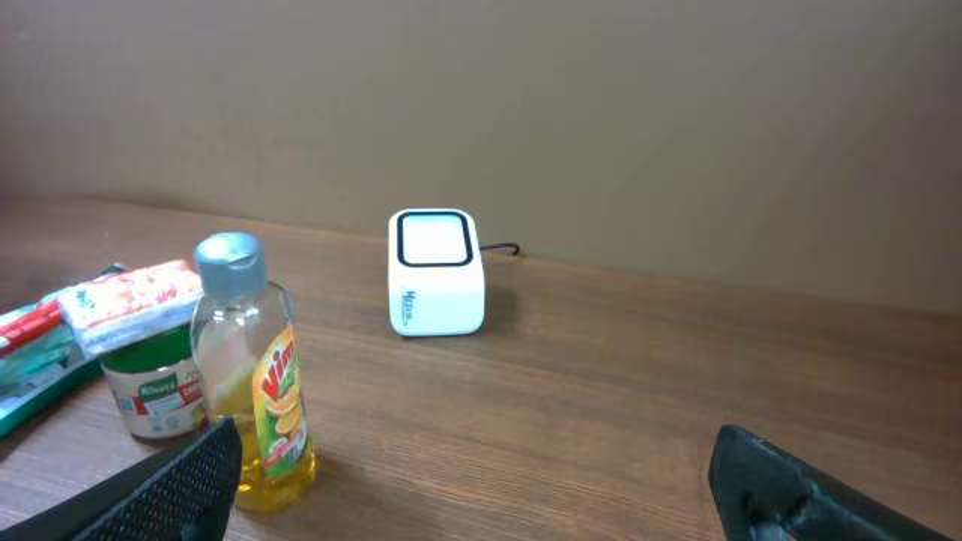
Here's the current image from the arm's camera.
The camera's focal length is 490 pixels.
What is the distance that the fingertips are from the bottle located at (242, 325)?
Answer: 18.9 centimeters
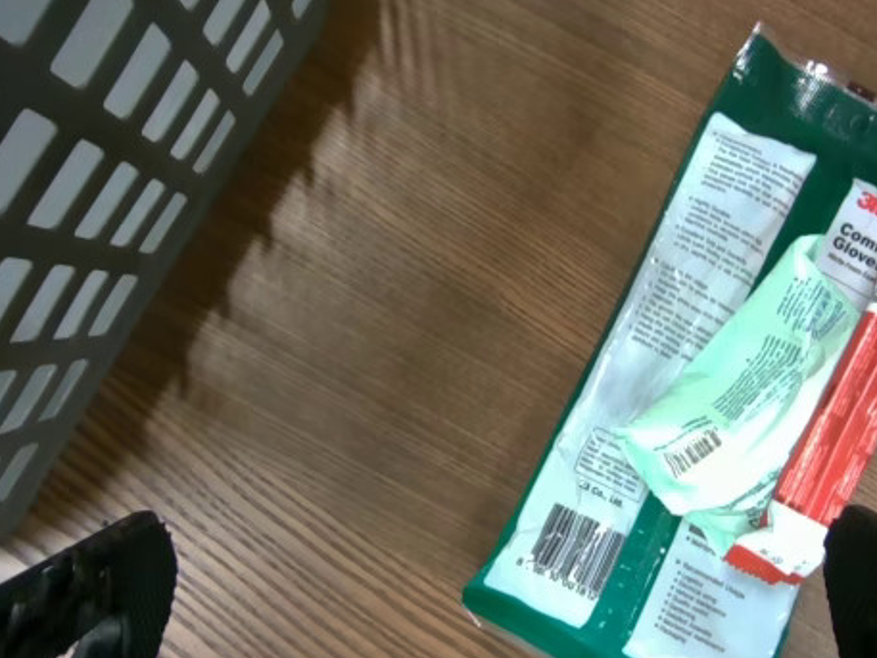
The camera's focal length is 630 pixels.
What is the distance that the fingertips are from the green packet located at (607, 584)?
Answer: 19.7 centimeters
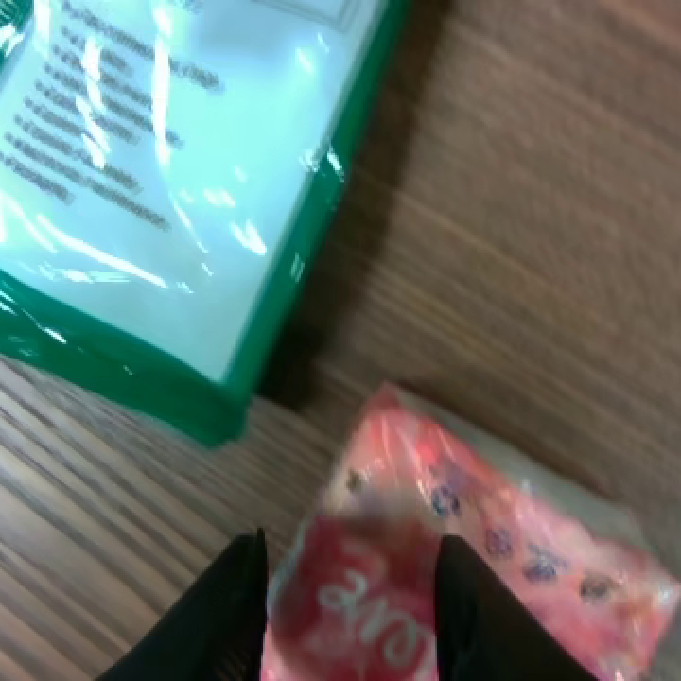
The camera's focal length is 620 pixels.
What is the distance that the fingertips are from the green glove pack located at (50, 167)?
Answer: 8.4 centimeters
